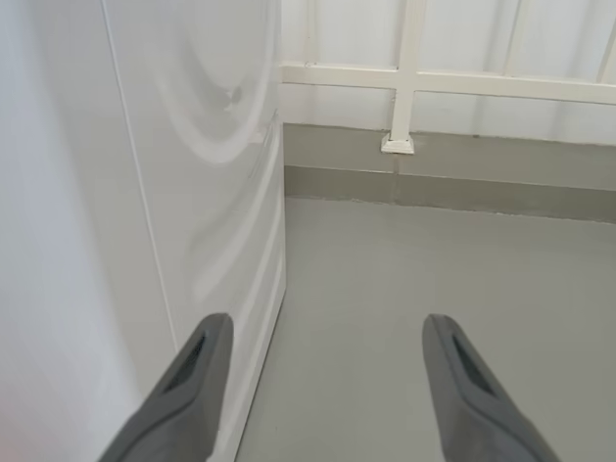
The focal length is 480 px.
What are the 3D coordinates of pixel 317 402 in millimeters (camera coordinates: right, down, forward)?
(9, 206, 568)

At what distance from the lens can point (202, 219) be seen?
32.1cm

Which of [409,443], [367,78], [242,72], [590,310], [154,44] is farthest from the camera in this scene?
[367,78]

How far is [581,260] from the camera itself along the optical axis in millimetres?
836

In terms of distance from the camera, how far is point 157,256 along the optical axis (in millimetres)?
251

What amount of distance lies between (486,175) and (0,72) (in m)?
0.925

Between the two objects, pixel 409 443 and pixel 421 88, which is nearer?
pixel 409 443

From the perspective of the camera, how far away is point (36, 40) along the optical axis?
15.7 centimetres

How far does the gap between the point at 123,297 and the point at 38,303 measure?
0.125 ft

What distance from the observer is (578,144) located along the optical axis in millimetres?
1077

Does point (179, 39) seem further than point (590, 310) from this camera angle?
No

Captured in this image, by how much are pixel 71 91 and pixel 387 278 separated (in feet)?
2.135

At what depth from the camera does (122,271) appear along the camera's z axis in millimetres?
222

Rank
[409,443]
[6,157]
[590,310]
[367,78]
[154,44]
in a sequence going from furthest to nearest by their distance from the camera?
[367,78], [590,310], [409,443], [154,44], [6,157]

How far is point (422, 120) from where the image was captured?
1076 mm

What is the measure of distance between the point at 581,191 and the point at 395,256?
427 millimetres

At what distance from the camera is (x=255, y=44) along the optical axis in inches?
16.29

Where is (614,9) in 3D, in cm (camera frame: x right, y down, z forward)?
(57.4, -41.8, 89.7)

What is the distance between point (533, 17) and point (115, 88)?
0.951 meters

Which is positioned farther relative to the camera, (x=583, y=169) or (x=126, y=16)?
(x=583, y=169)

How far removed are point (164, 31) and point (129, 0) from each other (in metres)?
0.035

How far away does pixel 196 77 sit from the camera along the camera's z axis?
0.946ft

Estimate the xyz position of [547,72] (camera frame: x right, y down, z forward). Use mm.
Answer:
(482, -321, 973)
